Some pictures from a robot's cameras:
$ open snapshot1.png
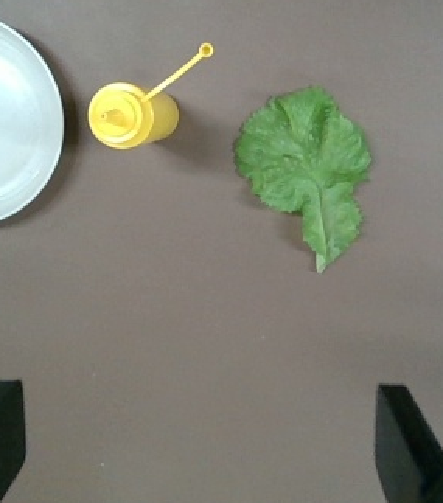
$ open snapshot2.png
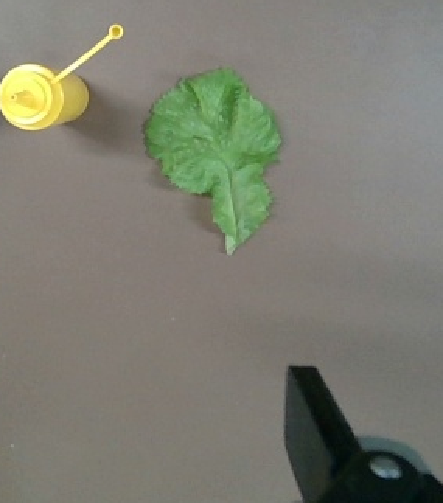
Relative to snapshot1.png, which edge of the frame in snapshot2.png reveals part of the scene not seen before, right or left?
right
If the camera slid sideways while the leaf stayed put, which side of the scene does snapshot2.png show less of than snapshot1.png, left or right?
left
